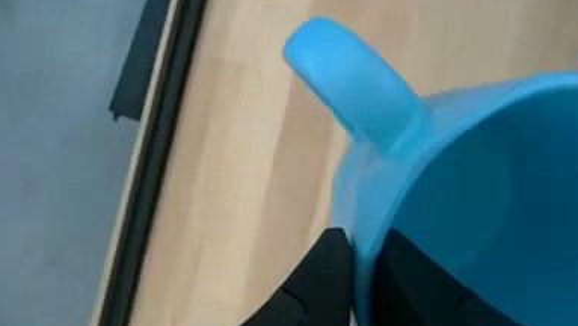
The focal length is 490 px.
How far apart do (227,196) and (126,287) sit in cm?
12.4

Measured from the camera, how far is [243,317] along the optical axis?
1.436 feet

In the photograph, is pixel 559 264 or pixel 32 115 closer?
pixel 559 264

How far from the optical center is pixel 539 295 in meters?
0.14

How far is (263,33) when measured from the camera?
0.46 m

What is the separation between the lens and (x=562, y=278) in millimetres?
135

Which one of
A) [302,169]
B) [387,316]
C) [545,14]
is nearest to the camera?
[387,316]

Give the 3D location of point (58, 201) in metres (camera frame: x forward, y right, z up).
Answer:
(1.488, -0.687, -0.115)

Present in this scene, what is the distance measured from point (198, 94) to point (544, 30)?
0.30 m

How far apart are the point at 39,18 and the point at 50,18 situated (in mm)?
37

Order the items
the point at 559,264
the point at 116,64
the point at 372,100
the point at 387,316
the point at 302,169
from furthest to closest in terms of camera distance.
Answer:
the point at 116,64 → the point at 302,169 → the point at 559,264 → the point at 372,100 → the point at 387,316

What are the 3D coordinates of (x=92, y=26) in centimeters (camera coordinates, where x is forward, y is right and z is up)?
(151.0, -59.3, 41.4)

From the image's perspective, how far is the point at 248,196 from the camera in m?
0.45

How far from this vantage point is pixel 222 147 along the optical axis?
1.499ft

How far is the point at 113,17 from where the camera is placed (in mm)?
1497

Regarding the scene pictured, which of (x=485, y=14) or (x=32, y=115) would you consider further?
(x=32, y=115)

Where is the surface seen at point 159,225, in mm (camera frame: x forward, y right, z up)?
(463, -121, -59)

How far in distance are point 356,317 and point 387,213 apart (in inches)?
0.82

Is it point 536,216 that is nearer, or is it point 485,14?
point 536,216

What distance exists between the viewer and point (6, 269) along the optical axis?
150.6 centimetres

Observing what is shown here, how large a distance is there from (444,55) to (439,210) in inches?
6.28

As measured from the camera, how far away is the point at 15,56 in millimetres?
1563

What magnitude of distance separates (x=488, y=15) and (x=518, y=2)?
0.060ft
